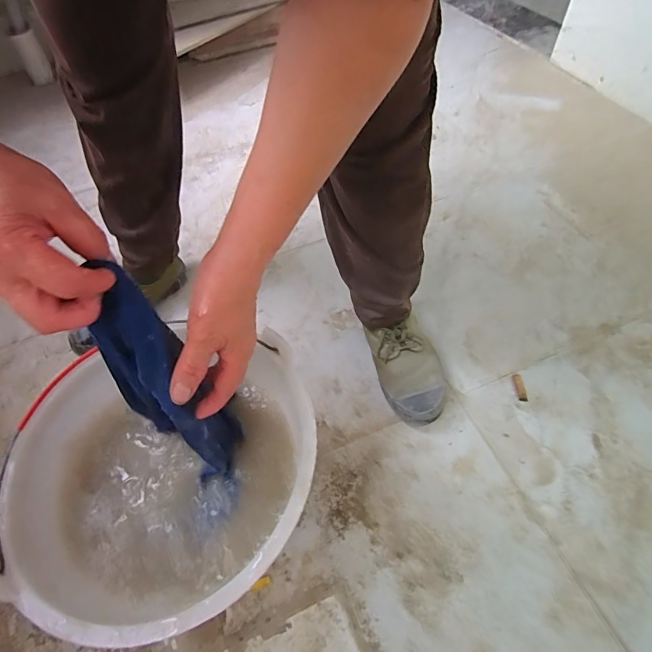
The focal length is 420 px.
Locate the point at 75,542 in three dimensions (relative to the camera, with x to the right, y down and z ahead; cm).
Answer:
(-24.6, 21.3, 40.4)

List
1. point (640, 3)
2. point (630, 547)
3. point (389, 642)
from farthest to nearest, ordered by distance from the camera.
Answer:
point (640, 3)
point (630, 547)
point (389, 642)

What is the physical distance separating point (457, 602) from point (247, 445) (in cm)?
30.2

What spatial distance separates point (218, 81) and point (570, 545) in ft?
4.658

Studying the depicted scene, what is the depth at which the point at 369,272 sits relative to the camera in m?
0.539

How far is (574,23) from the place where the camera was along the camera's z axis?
43.41 inches

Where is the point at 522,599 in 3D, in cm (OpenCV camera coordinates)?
(22.6, 31.5, 49.1)

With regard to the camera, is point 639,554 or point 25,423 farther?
point 639,554

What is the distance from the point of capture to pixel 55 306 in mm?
259

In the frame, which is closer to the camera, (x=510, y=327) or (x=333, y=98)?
(x=333, y=98)

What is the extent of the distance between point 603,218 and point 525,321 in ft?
1.044

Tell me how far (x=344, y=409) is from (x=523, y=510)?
0.863 feet

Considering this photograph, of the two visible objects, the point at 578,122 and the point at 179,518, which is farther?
the point at 578,122

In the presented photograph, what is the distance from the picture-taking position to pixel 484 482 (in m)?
0.564

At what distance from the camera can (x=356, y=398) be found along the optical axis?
63.3cm

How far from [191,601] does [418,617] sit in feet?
0.853

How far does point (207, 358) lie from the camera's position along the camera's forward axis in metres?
0.309

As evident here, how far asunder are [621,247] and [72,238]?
34.40 inches

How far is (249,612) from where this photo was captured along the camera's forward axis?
487mm

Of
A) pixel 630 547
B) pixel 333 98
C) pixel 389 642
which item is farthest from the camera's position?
pixel 630 547

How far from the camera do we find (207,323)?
303 millimetres

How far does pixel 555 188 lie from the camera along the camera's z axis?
2.900 ft

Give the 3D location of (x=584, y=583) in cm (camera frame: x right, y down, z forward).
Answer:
(30.1, 30.0, 50.0)
